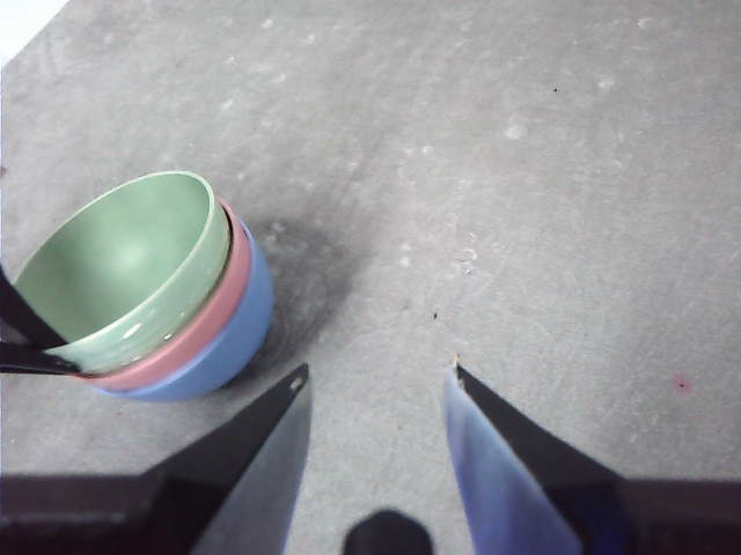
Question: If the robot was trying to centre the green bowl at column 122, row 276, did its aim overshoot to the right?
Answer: Yes.

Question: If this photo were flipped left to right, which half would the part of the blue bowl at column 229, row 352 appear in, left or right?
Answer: Right.

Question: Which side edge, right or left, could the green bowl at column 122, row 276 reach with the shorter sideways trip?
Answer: Left.

